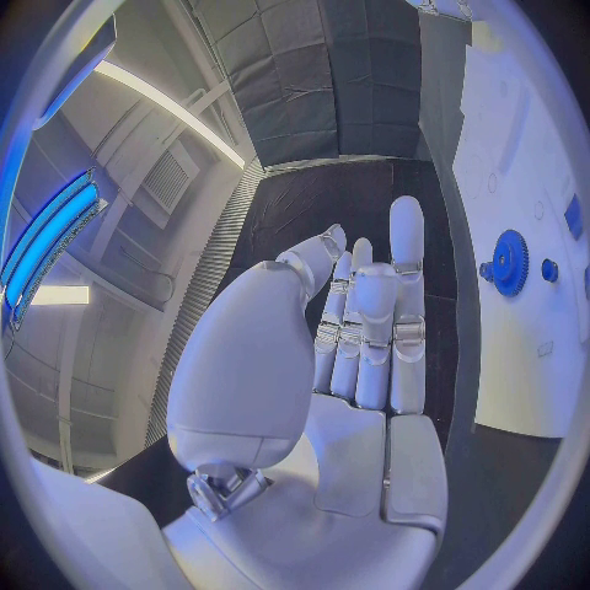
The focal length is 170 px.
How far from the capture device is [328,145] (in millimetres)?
1028

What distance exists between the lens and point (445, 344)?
523 mm

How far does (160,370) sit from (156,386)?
0.136 meters

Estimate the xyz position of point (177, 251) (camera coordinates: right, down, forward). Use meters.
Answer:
(-1.246, -0.377, 1.438)

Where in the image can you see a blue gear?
[508,261]

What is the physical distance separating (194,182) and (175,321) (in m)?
1.278

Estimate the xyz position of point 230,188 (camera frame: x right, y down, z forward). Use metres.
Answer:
(-0.778, -0.996, 1.677)

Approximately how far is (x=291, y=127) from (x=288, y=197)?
434 millimetres

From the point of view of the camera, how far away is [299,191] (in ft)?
3.662

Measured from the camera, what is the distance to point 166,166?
128.3cm

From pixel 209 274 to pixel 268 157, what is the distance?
0.943m

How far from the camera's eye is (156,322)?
1.286m

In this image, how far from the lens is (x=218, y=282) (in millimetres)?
1145

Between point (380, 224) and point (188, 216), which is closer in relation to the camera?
point (380, 224)

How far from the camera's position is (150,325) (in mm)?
1247

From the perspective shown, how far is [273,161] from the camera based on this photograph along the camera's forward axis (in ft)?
4.181

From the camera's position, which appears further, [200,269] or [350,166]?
[200,269]

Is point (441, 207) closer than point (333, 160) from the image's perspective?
Yes
